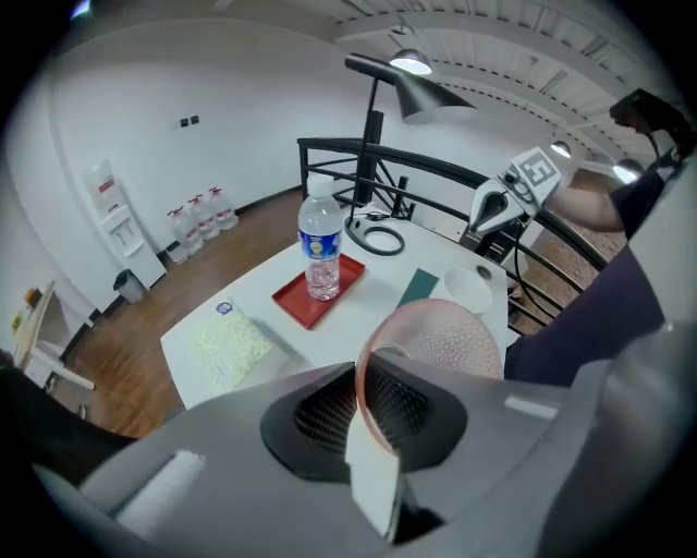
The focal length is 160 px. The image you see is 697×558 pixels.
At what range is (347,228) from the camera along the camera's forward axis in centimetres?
50.6

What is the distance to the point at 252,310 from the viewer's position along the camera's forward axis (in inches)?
11.88

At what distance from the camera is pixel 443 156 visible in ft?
10.382

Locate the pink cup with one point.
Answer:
[463,343]

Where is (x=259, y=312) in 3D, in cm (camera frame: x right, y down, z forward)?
(-18.6, 7.3, 30.2)

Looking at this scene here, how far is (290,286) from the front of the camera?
1.123 feet

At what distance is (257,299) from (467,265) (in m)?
0.600

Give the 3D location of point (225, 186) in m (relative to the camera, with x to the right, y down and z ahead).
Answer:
(-1.585, -1.118, 1.619)

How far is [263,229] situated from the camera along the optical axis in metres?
1.844

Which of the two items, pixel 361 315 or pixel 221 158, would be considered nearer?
pixel 361 315

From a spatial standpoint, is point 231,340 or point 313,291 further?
point 313,291

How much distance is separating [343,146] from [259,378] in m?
1.207

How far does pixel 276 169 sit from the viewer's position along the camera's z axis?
2.023 m

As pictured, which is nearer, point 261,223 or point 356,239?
point 356,239

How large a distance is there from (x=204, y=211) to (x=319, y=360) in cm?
220.7

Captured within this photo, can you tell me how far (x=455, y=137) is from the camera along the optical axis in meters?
2.726

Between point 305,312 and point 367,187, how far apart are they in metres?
2.211

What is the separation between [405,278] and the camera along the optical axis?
0.404m
